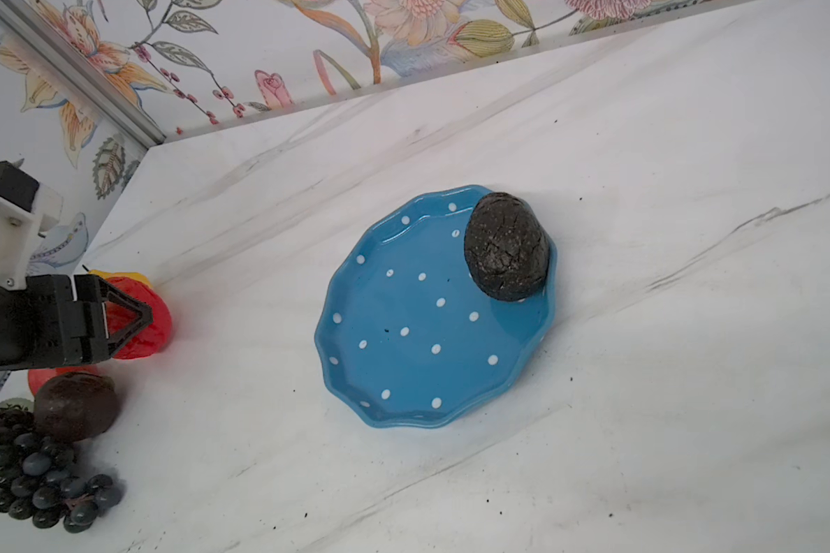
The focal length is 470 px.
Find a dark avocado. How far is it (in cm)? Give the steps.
Position in the image: (505, 245)
Edges: (507, 193), (507, 301)
Apparent size = 301 - 193 = 108 px
Real size ≈ 6.8 cm
Distance from the camera = focal length × real size / apparent size = 470 × 6.8 / 108 = 29.6 cm
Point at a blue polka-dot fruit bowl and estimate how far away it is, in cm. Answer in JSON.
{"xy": [418, 332], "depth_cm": 35.9}
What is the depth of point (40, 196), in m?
0.364
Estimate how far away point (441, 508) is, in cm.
30.3
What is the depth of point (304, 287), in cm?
44.7
